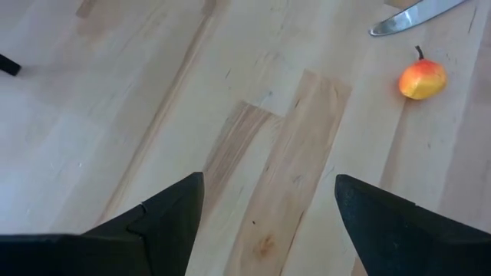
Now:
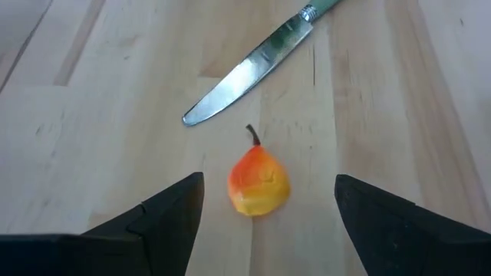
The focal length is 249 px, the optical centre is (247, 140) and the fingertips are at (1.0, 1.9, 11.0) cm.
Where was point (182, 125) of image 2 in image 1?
[369, 35]
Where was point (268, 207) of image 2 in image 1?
[427, 93]
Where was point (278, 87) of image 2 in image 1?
[441, 27]
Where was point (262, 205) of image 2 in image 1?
[426, 91]
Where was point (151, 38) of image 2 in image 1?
out of view
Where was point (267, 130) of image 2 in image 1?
[426, 54]
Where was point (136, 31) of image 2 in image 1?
out of view
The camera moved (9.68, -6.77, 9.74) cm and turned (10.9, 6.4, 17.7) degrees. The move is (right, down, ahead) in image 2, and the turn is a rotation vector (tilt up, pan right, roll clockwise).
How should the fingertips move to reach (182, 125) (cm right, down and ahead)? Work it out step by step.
Match in image 1: (369, 35)
Lens distortion: small
With the camera's turn undone = (369, 35) rotated by (-10.9, -6.4, -17.7) degrees = (303, 65)
Shift in x = 303 − 182 = 121 px
Pixels from centre = 303 − 247 = 56 px
Depth = (focal length × move right − pixels from centre × move ahead) / shift = (249 × 9.68 − 56 × 9.74) / 121 = (2410.32 − 545.44) / 121 = 1864.88 / 121 = 15.4 cm
Right of the camera = (x − centre x) × depth / focal length = (182 − 247) × 15.4 / 249 = -4.0 cm
Down from the camera = (y − centre y) × depth / focal length = (125 − 140) × 15.4 / 249 = -0.9 cm
Offset = (right, down, depth) − fingertips = (-4.0, -0.9, 15.4) − (1.0, 1.9, 11.0) = (-5.0, -2.8, 4.4) cm
Between the fingers? no
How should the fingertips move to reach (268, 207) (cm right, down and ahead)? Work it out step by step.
Match in image 1: (427, 93)
Lens distortion: small
With the camera's turn undone = (427, 93) rotated by (-10.9, -6.4, -17.7) degrees = (370, 99)
Shift in y = 99 − 207 = -108 px
Pixels from centre = 99 − 140 = -41 px
Depth = (focal length × move down − pixels from centre × move ahead) / shift = (249 × (-6.77) − (-41) × 9.74) / (-108) = (-1685.73 − (-399.34)) / (-108) = -1286.39 / (-108) = 11.9 cm
Right of the camera = (x − centre x) × depth / focal length = (268 − 247) × 11.9 / 249 = 1.0 cm
Down from the camera = (y − centre y) × depth / focal length = (207 − 140) × 11.9 / 249 = 3.2 cm
Offset = (right, down, depth) − fingertips = (1.0, 3.2, 11.9) − (1.0, 1.9, 11.0) = (0.0, 1.3, 0.9) cm
Between the fingers? maybe
